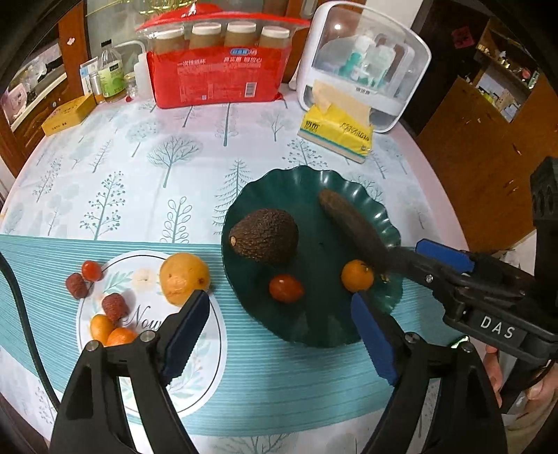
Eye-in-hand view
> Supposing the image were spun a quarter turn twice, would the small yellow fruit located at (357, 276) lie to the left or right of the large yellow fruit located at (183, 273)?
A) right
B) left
B
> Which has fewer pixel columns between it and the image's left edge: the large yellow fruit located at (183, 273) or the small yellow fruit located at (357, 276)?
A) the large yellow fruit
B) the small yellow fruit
A
